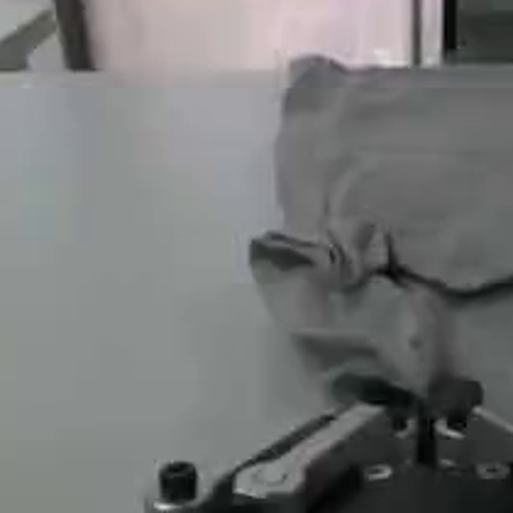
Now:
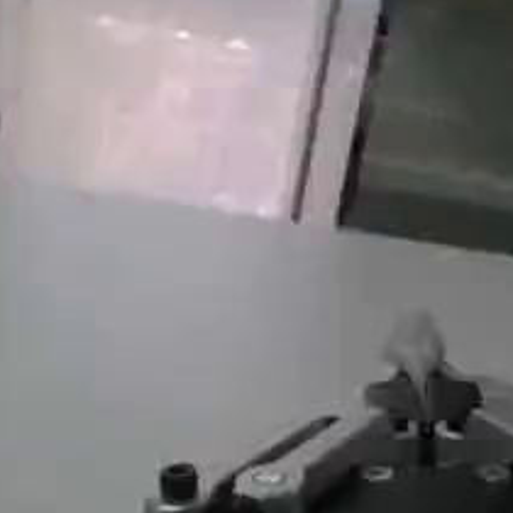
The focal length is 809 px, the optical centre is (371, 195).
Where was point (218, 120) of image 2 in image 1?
out of view
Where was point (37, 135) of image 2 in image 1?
[155, 27]
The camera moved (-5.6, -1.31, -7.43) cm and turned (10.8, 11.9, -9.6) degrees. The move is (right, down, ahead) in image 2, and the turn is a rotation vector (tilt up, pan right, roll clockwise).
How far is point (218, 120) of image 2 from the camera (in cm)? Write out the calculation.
Same point in image 1: out of view, so can't triangulate
Depth by eye ≈ 165.2 cm
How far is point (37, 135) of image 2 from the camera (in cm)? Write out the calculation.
Same point in image 1: (155, 27)
Lens distortion: small
Corrected for the turn = (155, 27) rotated by (-10.8, -11.9, 9.6) degrees = (-9, 125)
Shift in x = -9 - 37 = -46 px
Pixels from centre = -9 - 371 = -380 px
Depth = (focal length × move right - pixels from centre × move ahead) / shift = (809 × (-5.6) - (-380) × (-7.43)) / (-46) = (-4530.4 - 2823.4) / (-46) = -7353.8 / (-46) = 159.9 cm
